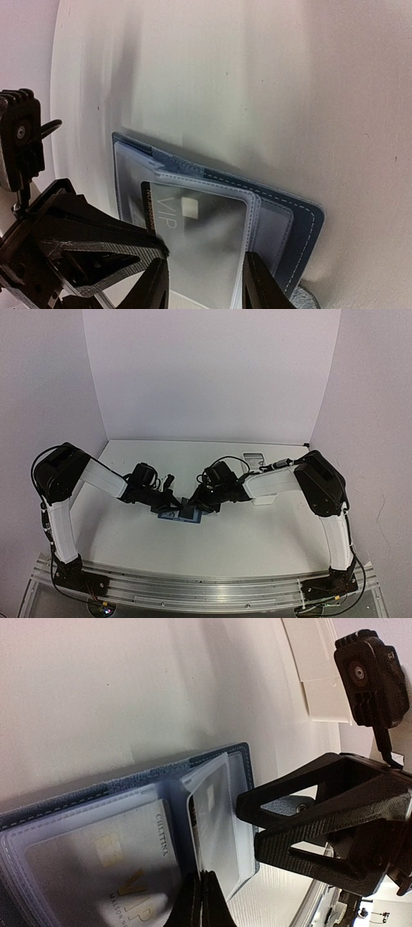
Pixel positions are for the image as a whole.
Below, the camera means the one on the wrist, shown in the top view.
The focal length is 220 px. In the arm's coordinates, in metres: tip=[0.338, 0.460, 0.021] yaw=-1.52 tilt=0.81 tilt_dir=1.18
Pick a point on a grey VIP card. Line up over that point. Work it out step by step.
Grey VIP card: at (206, 238)
Where the gripper would land: (217, 256)
Gap right in the picture ~ -0.006 m
Gap up in the picture ~ 0.009 m
Picture right, in the arm's axes = (cos(yaw), sin(yaw)) = (cos(-1.52), sin(-1.52)) = (0.051, -0.999)
Picture up, in the arm's axes = (-sin(yaw), cos(yaw)) = (0.999, 0.051)
Move = gap right * picture right + gap up * picture up = -0.006 * (0.051, -0.999) + 0.009 * (0.999, 0.051) = (0.009, 0.006) m
Goal = tip + move = (0.338, 0.460) + (0.009, 0.006) = (0.347, 0.466) m
Distance to move = sqrt(0.009**2 + 0.006**2) = 0.011 m
Lined up before the move (within 0.02 m)? 0.011 < 0.02, so yes
